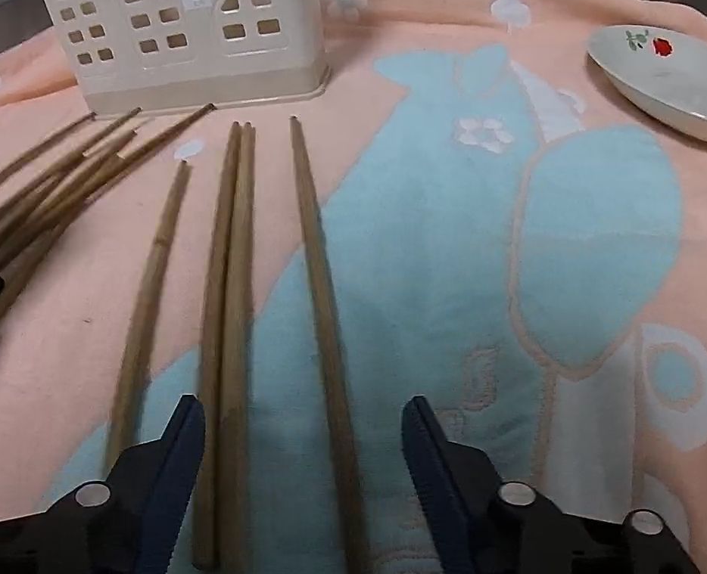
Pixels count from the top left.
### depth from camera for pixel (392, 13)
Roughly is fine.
36 cm

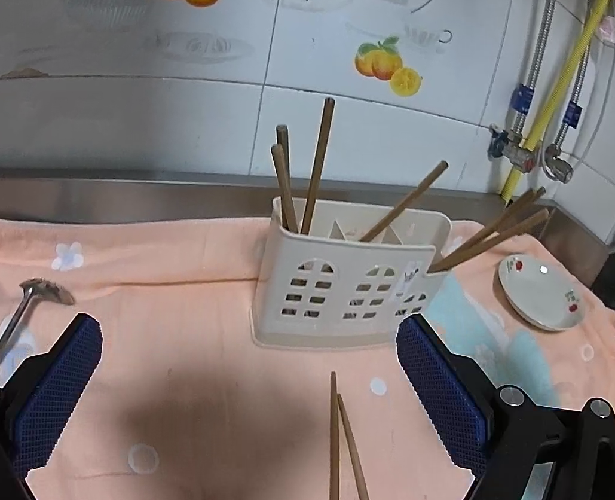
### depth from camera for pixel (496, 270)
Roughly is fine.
57 cm

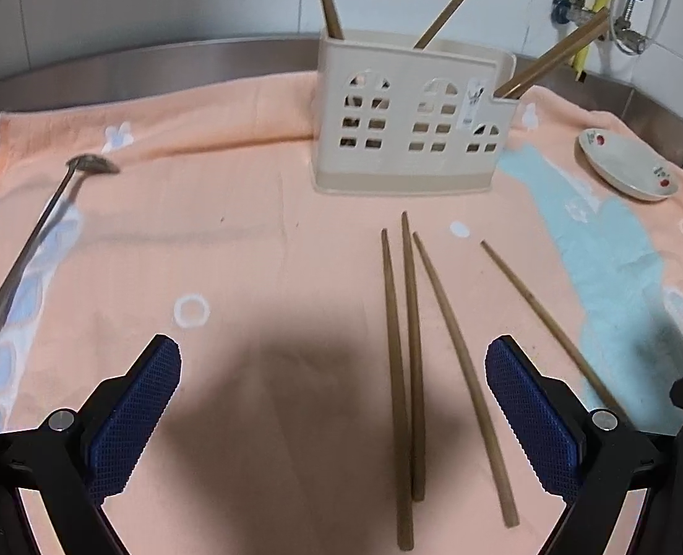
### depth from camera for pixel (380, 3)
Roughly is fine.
35 cm

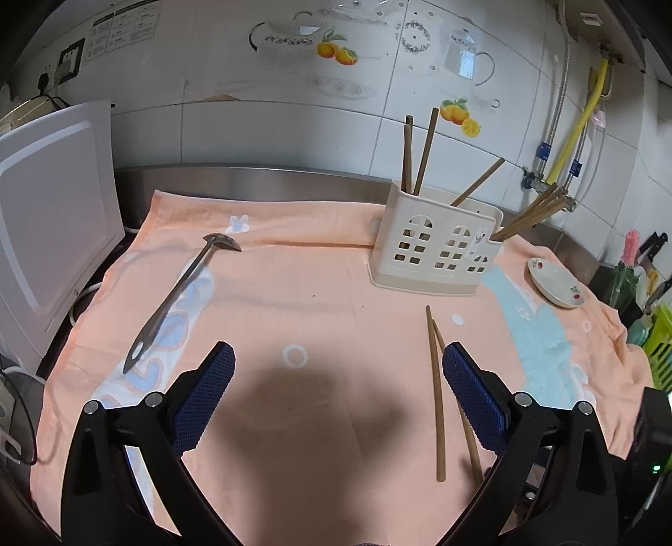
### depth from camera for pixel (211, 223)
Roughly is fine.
39 cm

